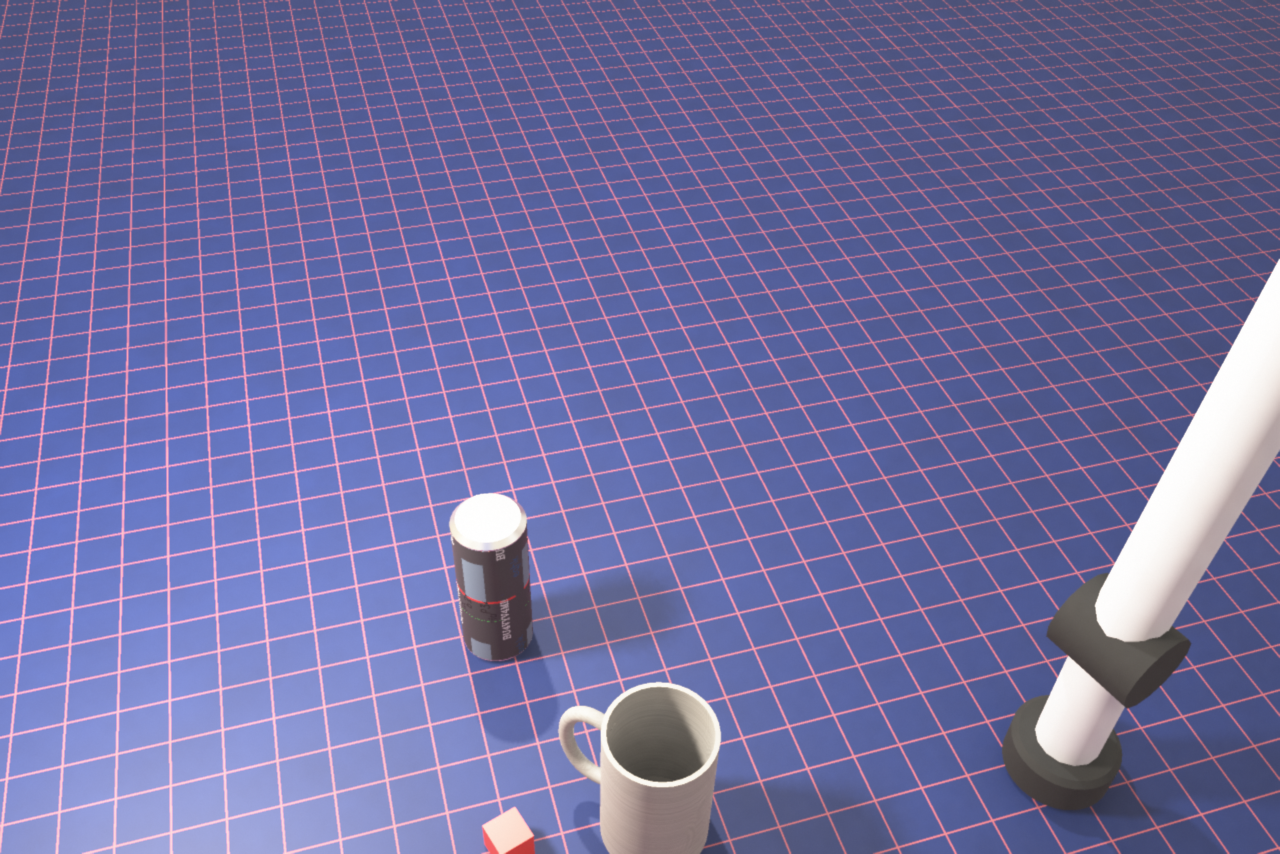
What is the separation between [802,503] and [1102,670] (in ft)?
1.12

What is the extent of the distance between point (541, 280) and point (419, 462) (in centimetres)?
29.0

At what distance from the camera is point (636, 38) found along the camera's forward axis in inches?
65.64

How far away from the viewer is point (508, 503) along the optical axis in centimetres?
81.9

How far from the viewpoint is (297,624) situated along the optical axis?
903 mm

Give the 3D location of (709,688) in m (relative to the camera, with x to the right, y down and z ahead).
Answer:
(0.052, 0.194, 0.871)

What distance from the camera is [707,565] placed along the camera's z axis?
95.8 centimetres

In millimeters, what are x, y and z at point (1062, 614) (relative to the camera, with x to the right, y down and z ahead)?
(263, 117, 729)

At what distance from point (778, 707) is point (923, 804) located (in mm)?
120

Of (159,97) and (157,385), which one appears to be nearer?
(157,385)

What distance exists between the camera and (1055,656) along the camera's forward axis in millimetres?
901

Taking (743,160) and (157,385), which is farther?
(743,160)

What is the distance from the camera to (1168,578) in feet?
2.19

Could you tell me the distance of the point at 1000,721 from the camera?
0.86m

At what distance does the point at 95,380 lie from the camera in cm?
110.2

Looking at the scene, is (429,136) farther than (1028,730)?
Yes

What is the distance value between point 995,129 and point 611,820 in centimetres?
109.5
